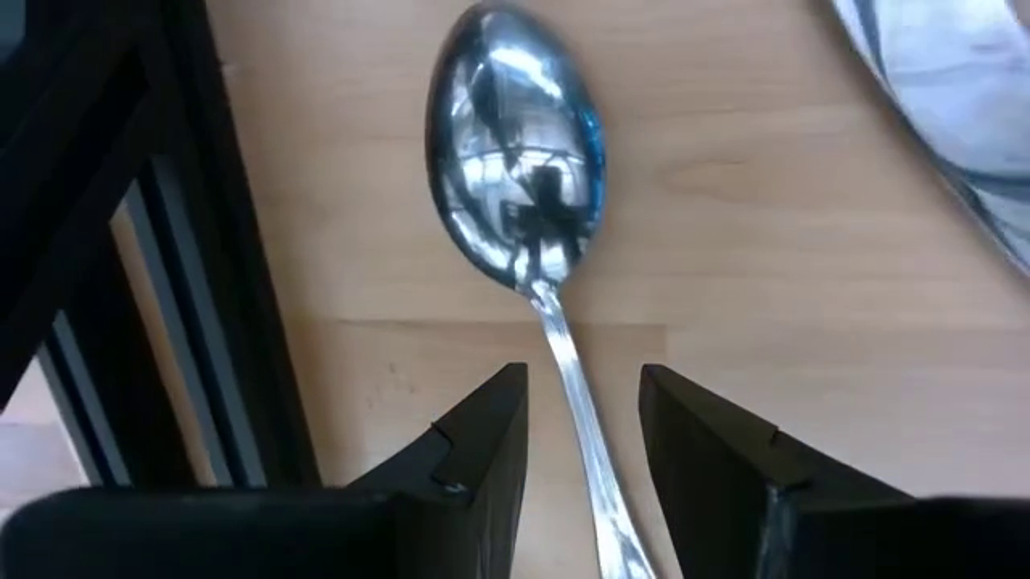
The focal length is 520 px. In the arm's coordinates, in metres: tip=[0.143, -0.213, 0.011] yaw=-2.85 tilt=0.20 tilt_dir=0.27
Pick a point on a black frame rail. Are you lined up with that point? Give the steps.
Black frame rail: at (195, 242)
Spot straight below the gripper: (580, 333)
Error right in the image ≈ -0.102 m
Error up in the image ≈ 0.022 m
Image right, in the arm's axes = (cos(yaw), sin(yaw)) = (cos(-2.85), sin(-2.85)) = (-0.958, -0.287)
Image up, in the arm's axes = (-sin(yaw), cos(yaw)) = (0.287, -0.958)
Move = error right × image right + error up × image up = -0.102 × (-0.958, -0.287) + 0.022 × (0.287, -0.958) = (0.104, 0.008) m
Target = tip + move = (0.143, -0.213) + (0.104, 0.008) = (0.247, -0.205) m
Length of the move = √(0.104² + 0.008²) = 0.104 m
Lined up (within 0.02 m)? 0.104 ≥ 0.02, so no
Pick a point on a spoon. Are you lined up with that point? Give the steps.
Spoon: at (515, 153)
Spot straight below the gripper: (580, 333)
Error right in the image ≈ -0.014 m
Error up in the image ≈ 0.046 m
Image right, in the arm's axes = (cos(yaw), sin(yaw)) = (cos(-2.85), sin(-2.85)) = (-0.958, -0.287)
Image up, in the arm's axes = (-sin(yaw), cos(yaw)) = (0.287, -0.958)
Move = error right × image right + error up × image up = -0.014 × (-0.958, -0.287) + 0.046 × (0.287, -0.958) = (0.027, -0.040) m
Target = tip + move = (0.143, -0.213) + (0.027, -0.040) = (0.170, -0.253) m
Length of the move = √(0.027² + (-0.040)²) = 0.048 m
Lined up (within 0.02 m)? 0.048 ≥ 0.02, so no
